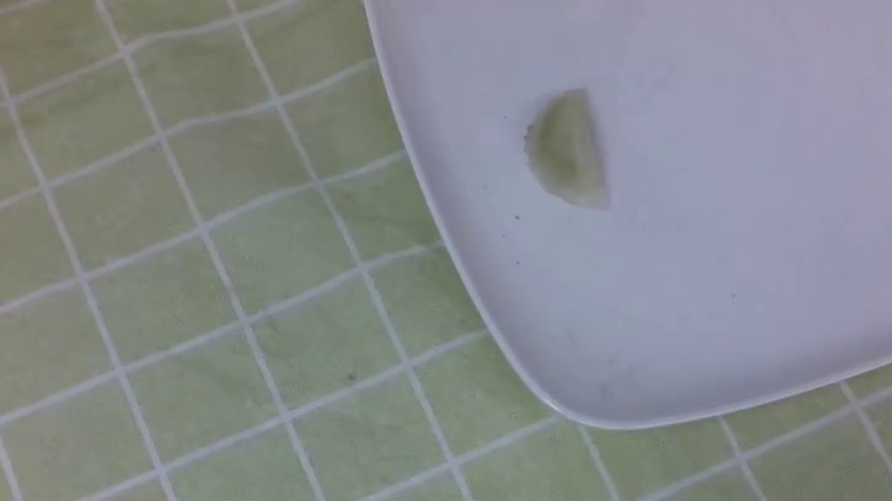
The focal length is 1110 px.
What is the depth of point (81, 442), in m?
0.393
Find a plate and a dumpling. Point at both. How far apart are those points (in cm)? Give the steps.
Plate: at (859, 178), depth: about 42.4 cm
Dumpling: at (559, 138), depth: about 42.5 cm
Difference in the image plane: about 11.5 cm
Depth difference = 42.5 - 42.4 = 0.1 cm
Distance = sqrt(difference in the image plane^2 + depth difference^2) = sqrt(11.5^2 + 0.1^2) = 11.5 cm
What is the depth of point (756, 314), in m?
0.408
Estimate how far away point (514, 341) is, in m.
0.384
